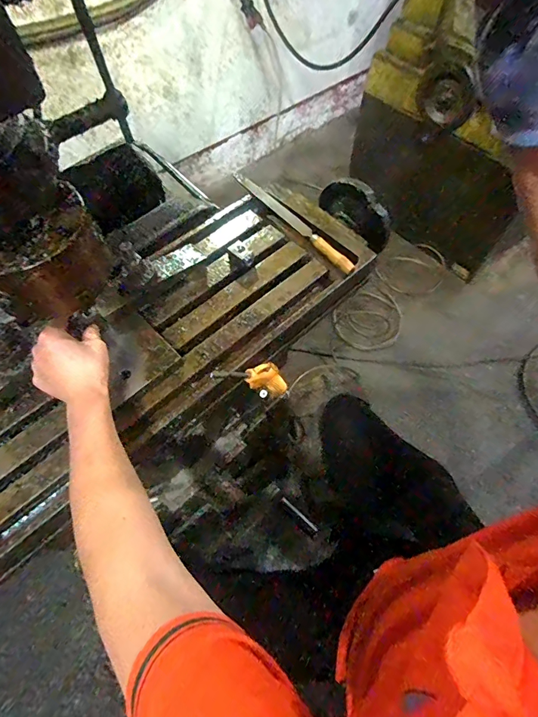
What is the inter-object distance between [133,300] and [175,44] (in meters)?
1.43

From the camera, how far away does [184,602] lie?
27.2 cm

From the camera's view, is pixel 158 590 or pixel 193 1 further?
pixel 193 1

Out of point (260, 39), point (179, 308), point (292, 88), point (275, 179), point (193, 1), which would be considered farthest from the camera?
point (275, 179)

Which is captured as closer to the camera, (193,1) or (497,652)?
(497,652)

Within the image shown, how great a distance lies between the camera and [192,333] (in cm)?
53.9

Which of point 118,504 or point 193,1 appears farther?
point 193,1

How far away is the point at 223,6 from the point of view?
4.681 ft

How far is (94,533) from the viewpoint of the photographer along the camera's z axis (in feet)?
0.96

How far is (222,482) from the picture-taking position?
2.035 ft

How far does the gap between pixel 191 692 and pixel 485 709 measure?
14.4 cm

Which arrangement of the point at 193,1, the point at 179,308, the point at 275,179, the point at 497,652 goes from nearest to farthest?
1. the point at 497,652
2. the point at 179,308
3. the point at 193,1
4. the point at 275,179

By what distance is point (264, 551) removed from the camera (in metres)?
0.59

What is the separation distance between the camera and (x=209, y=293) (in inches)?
22.47

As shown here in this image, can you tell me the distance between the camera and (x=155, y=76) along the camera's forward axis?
1.48 m

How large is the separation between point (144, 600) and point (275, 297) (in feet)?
1.30

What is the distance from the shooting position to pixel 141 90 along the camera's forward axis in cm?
148.6

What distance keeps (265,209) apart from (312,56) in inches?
73.25

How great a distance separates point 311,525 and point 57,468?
0.39m

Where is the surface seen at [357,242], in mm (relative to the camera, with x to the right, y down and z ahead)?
(141, -184, 619)

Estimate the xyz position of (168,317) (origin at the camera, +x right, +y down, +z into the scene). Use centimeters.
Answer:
(-14.0, -5.7, 54.2)

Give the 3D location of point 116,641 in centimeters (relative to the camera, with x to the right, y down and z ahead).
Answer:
(-9.7, 18.0, 24.8)

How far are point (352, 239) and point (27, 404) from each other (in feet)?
1.70
